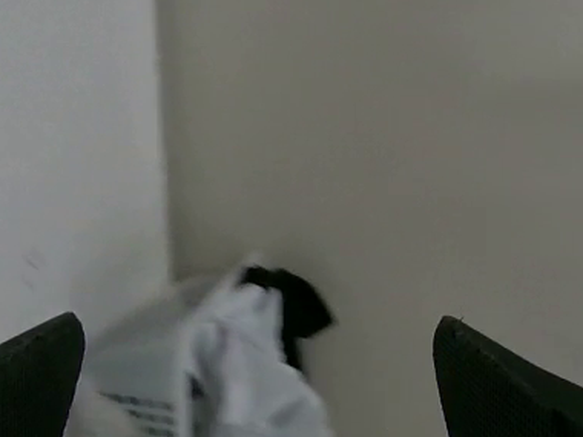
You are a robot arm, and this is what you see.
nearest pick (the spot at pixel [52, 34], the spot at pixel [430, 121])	The spot at pixel [52, 34].
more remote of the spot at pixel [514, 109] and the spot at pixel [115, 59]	The spot at pixel [514, 109].
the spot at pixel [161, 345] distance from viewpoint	42.5 cm.
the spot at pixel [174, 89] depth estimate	70.8 cm.
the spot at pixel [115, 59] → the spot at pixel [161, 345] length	25.4 cm.
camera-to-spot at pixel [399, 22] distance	65.7 cm.
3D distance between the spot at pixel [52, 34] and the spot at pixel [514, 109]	46.4 cm.
